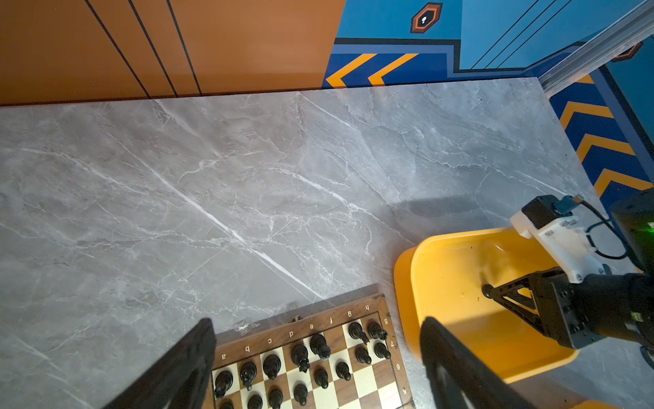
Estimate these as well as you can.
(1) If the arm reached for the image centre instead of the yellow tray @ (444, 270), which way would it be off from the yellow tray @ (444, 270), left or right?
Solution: left
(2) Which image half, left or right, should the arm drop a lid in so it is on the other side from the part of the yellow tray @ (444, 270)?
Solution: left
